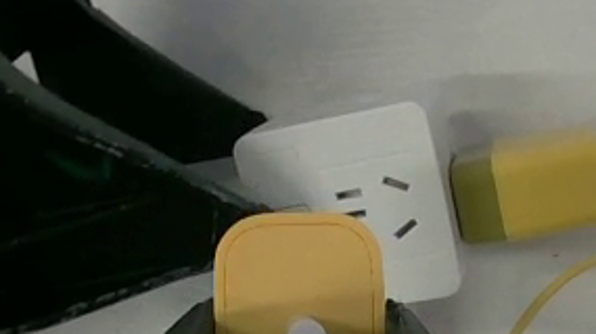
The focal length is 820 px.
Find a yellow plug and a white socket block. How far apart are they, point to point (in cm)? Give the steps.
Yellow plug: pixel (528, 186), depth ≈ 24.1 cm
White socket block: pixel (369, 165), depth ≈ 23.7 cm
Gap across the image ≈ 4.7 cm
Depth gap = 24.1 - 23.7 = 0.4 cm
Straight-line distance = sqrt(gap across the image^2 + depth gap^2) = sqrt(4.7^2 + 0.4^2) = 4.7 cm
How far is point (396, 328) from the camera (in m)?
0.13
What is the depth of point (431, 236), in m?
0.24
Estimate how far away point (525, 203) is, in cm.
24.2
